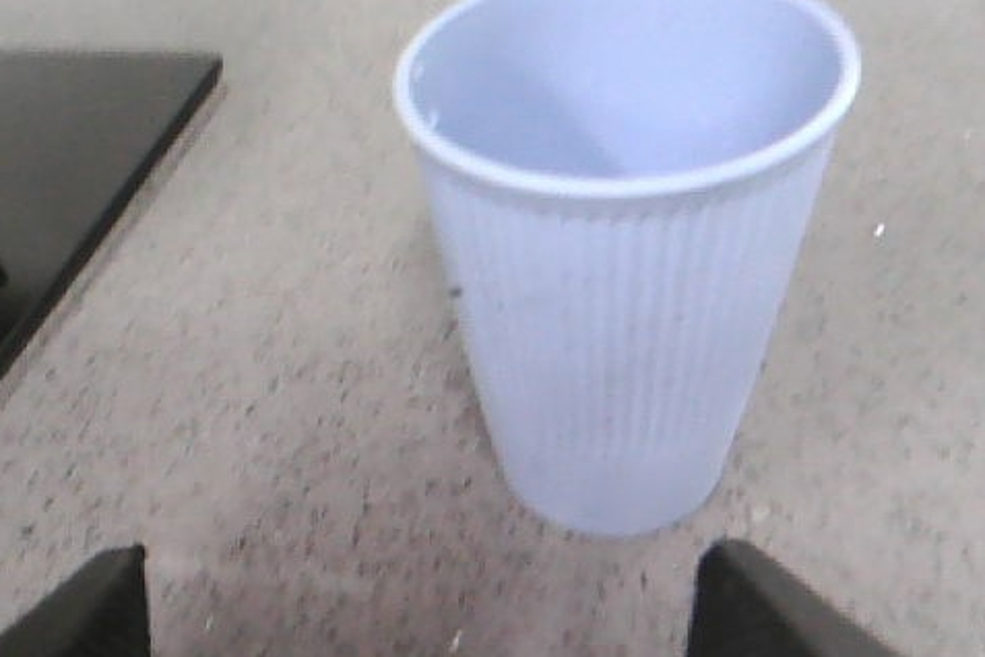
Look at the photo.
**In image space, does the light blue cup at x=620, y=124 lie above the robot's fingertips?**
yes

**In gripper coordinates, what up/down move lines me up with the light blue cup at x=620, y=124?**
37 mm up

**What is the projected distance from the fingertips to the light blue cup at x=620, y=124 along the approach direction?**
~130 mm

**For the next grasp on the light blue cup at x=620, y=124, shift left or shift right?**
right

